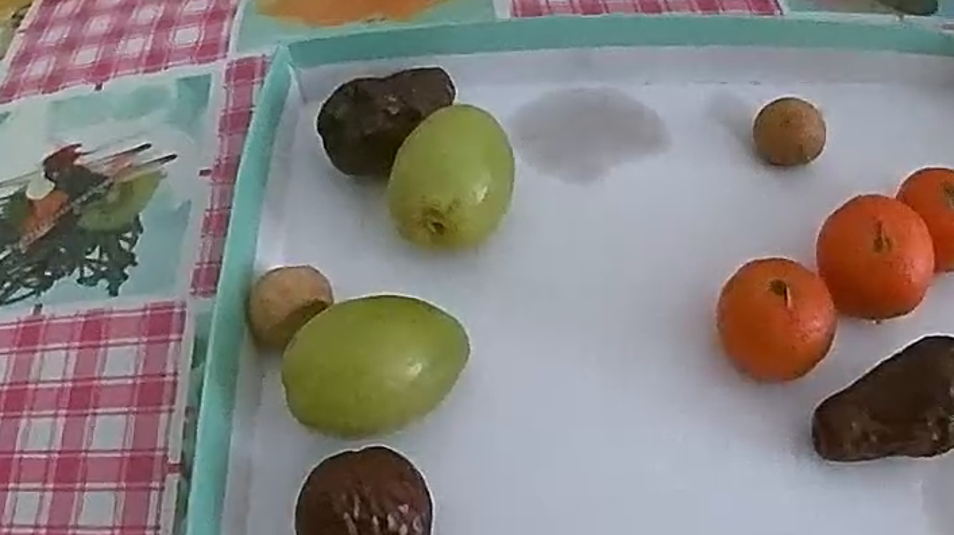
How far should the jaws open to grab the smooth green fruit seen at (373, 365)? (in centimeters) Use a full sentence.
In reality, the smooth green fruit seen at (373, 365) is 5.1 centimeters wide.
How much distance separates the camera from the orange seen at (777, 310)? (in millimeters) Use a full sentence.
In this image, the depth of the orange seen at (777, 310) is roughly 214 millimeters.
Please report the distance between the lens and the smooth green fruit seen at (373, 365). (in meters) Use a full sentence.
The smooth green fruit seen at (373, 365) sits 0.217 meters from the camera.
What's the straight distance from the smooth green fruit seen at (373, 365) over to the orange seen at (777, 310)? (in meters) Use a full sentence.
From the smooth green fruit seen at (373, 365) to the orange seen at (777, 310) it is 0.113 meters.
